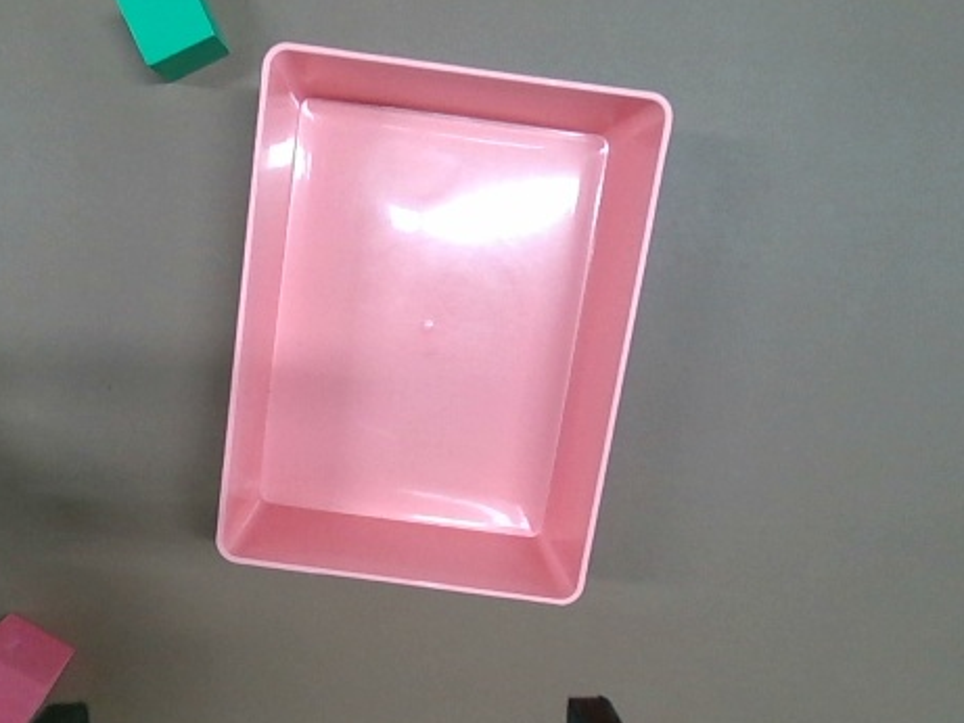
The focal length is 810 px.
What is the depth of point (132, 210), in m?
0.585
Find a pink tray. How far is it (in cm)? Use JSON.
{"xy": [450, 220], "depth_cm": 58.0}
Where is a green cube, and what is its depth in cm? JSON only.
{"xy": [166, 15], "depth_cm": 51.2}
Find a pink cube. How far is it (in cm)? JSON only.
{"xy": [9, 675], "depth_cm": 59.7}
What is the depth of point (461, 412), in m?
0.609
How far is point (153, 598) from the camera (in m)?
0.644
